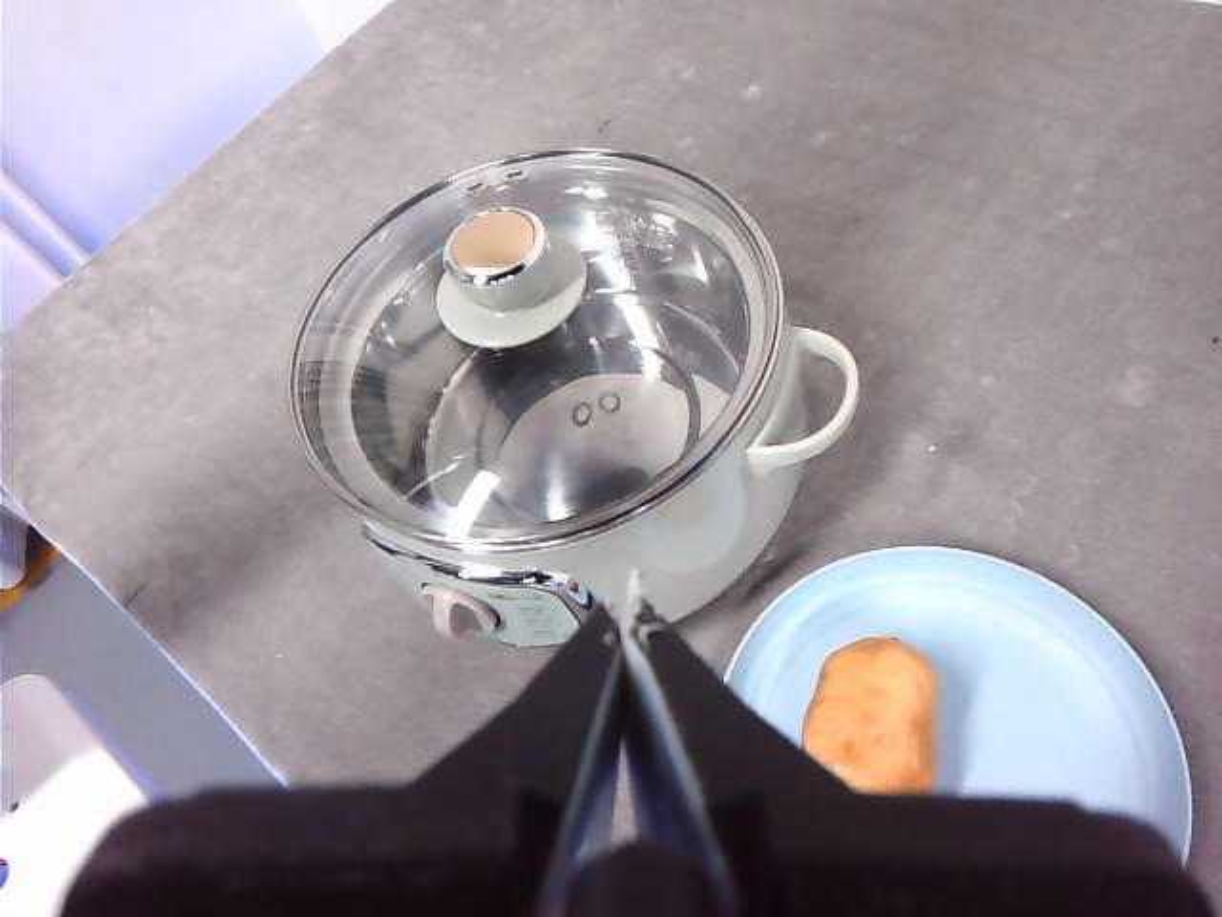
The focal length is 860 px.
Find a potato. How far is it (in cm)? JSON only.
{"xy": [873, 713], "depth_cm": 36.7}
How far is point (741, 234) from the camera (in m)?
0.424
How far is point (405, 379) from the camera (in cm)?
47.8
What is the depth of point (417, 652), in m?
0.494
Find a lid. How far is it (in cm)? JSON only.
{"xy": [575, 383], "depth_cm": 53.1}
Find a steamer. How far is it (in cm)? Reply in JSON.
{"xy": [575, 554], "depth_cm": 36.7}
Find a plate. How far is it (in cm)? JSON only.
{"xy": [1070, 669], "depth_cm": 40.6}
